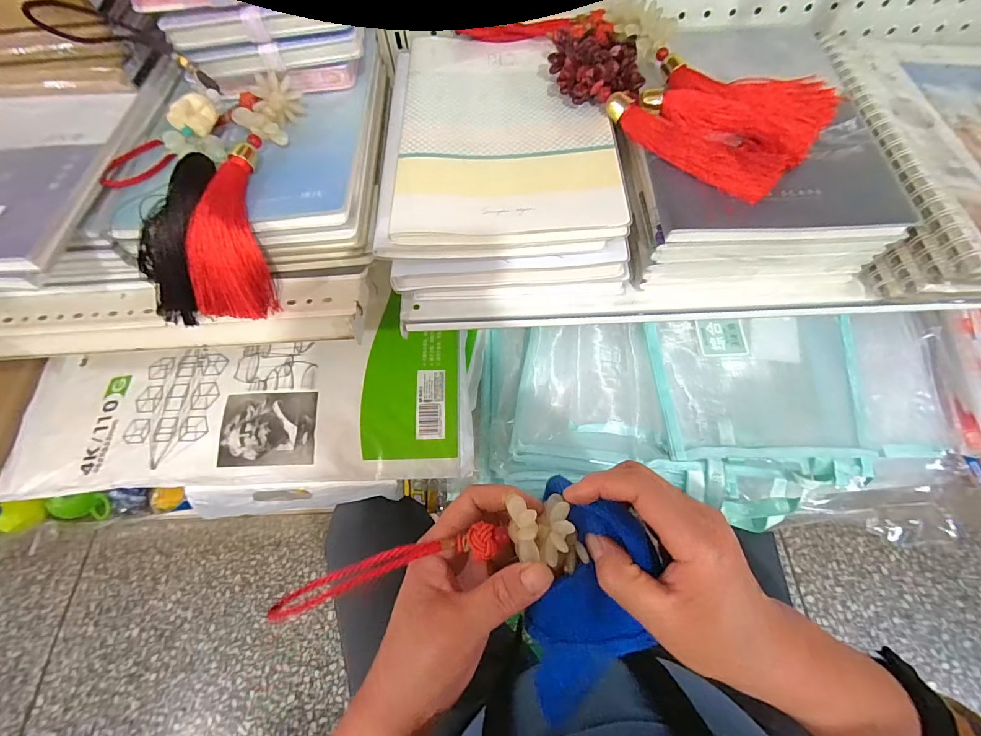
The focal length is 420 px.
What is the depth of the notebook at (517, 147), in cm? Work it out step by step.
Edge pixels: (376, 216), (631, 216)
Real size ≈ 22.2 cm
Size in pixels = 631 − 376 = 255 px
Distance from the camera = focal length × real size ÷ size in pixels = 420 × 22.2 ÷ 255 = 36.6 cm
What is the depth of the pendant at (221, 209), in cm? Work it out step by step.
Edge pixels: (263, 76), (232, 319)
Real size ≈ 19.1 cm
Size in pixels = √((263 − 232)² + (319 − 76)²) = 245 px
Distance from the camera = focal length × real size ÷ size in pixels = 420 × 19.1 ÷ 245 = 32.7 cm
